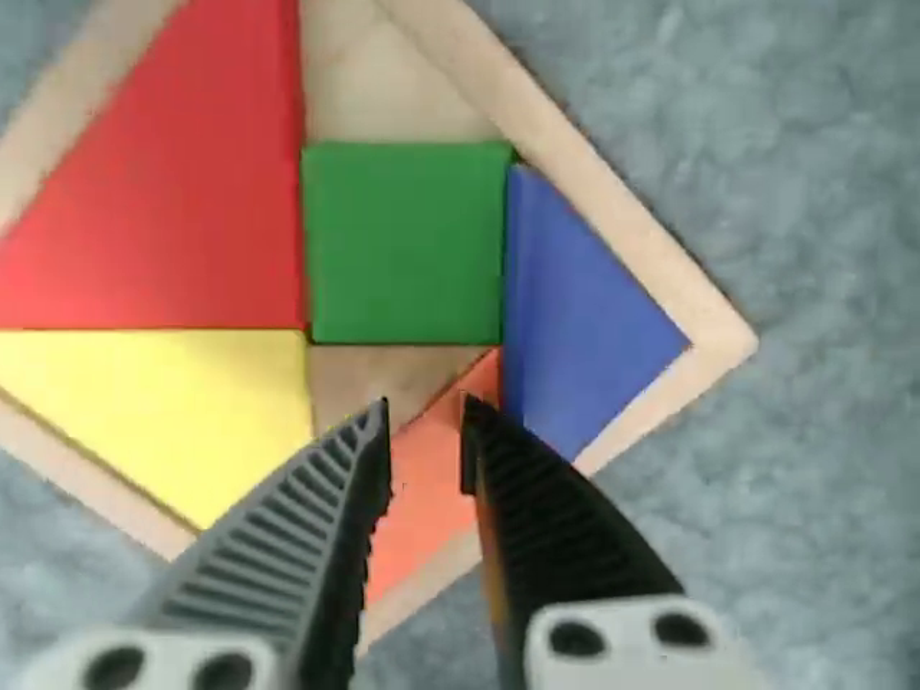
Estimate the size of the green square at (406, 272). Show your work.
Actual size ≈ 3.5 cm
Endpoints: (406, 144), (406, 342)
Size in pixels = 342 - 144 = 198 px
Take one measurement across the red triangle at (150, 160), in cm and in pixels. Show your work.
Actual size ≈ 4.7 cm
Endpoints: (150, 48), (152, 327)
Size in pixels = sqrt((152 - 150)^2 + (327 - 48)^2) = 279 px
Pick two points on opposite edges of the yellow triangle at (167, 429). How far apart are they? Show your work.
Actual size ≈ 5.0 cm
Endpoints: (58, 429), (309, 429)
Size in pixels = 309 - 58 = 251 px
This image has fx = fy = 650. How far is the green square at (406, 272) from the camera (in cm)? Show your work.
Depth = focal length * actual size / size in pixels = 650 * 3.5 / 198 = 11.5 cm
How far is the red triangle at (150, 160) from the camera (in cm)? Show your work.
Depth = focal length * actual size / size in pixels = 650 * 4.7 / 279 = 10.9 cm
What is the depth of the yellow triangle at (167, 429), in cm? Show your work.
Depth = focal length * actual size / size in pixels = 650 * 5.0 / 251 = 12.9 cm
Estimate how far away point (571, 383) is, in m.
0.123
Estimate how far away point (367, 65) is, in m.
0.105
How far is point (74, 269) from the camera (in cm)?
11.6
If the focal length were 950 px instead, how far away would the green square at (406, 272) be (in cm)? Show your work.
Depth = focal length * actual size / size in pixels = 950 * 3.5 / 198 = 16.8 cm
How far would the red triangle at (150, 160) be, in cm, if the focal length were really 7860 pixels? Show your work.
Depth = focal length * actual size / size in pixels = 7860 * 4.7 / 279 = 132.4 cm
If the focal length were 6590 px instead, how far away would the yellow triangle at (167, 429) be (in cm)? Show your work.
Depth = focal length * actual size / size in pixels = 6590 * 5.0 / 251 = 131.3 cm
